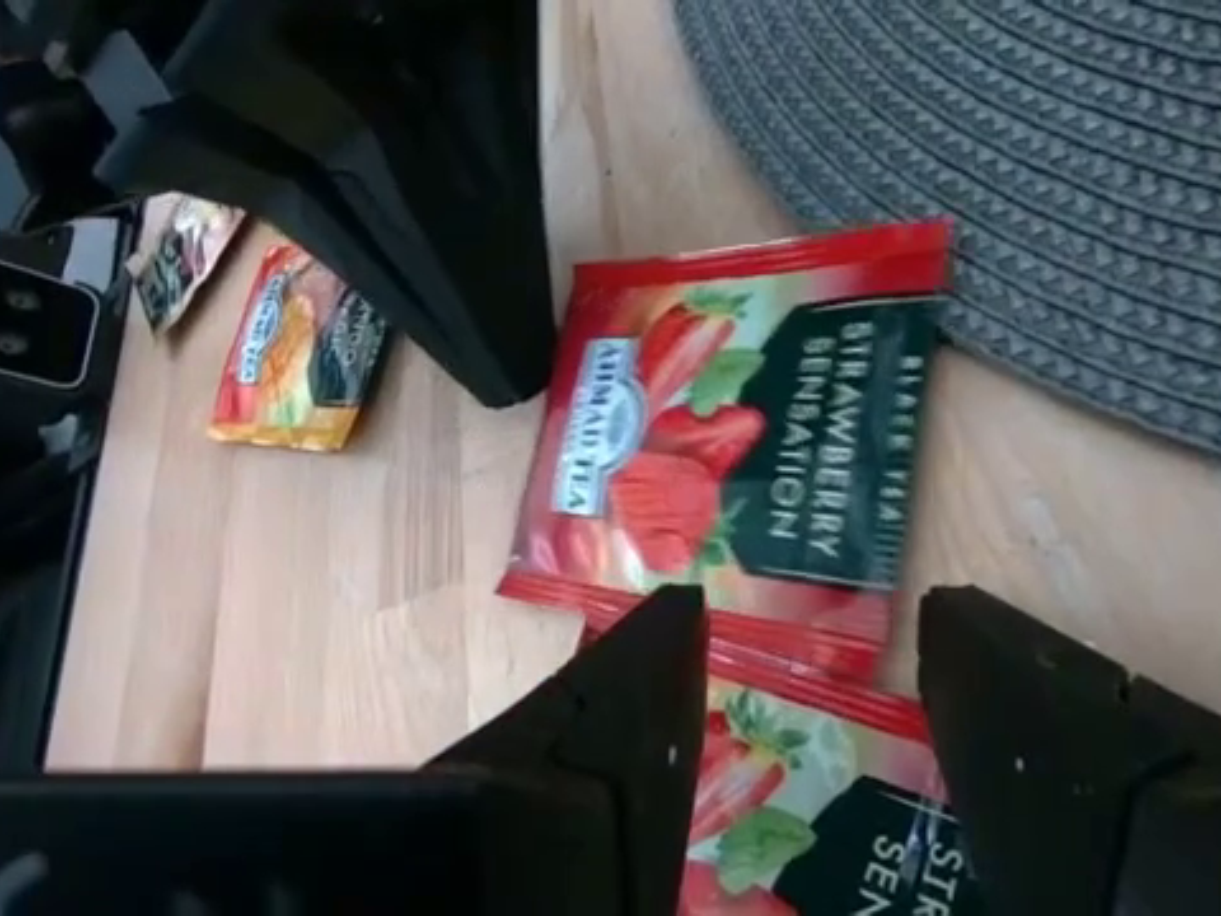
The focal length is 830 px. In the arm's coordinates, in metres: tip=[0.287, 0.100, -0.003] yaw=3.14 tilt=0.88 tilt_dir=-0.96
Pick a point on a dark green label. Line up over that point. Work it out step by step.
Dark green label: at (817, 487)
Spot straight below the gripper: (841, 607)
Gap right in the image ≈ -0.003 m
Gap up in the image ≈ 0.018 m
Image right, in the arm's axes = (cos(yaw), sin(yaw)) = (cos(3.14), sin(3.14)) = (-1.000, 0.002)
Image up, in the arm's axes = (-sin(yaw), cos(yaw)) = (-0.002, -1.000)
Move = gap right × image right + gap up × image up = -0.003 × (-1.000, 0.002) + 0.018 × (-0.002, -1.000) = (0.003, -0.018) m
Goal = tip + move = (0.287, 0.100) + (0.003, -0.018) = (0.290, 0.082) m
Length of the move = √(0.003² + (-0.018)²) = 0.018 m
Lined up to begin with (within 0.02 m)? 0.018 < 0.02, so yes
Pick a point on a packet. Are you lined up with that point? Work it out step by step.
Packet: at (726, 441)
Spot straight below the gripper: (841, 607)
Gap right in the image ≈ -0.019 m
Gap up in the image ≈ 0.029 m
Image right, in the arm's axes = (cos(yaw), sin(yaw)) = (cos(3.14), sin(3.14)) = (-1.000, 0.002)
Image up, in the arm's axes = (-sin(yaw), cos(yaw)) = (-0.002, -1.000)
Move = gap right × image right + gap up × image up = -0.019 × (-1.000, 0.002) + 0.029 × (-0.002, -1.000) = (0.019, -0.029) m
Goal = tip + move = (0.287, 0.100) + (0.019, -0.029) = (0.306, 0.071) m
Length of the move = √(0.019² + (-0.029)²) = 0.035 m
Lined up (within 0.02 m)? 0.035 ≥ 0.02, so no
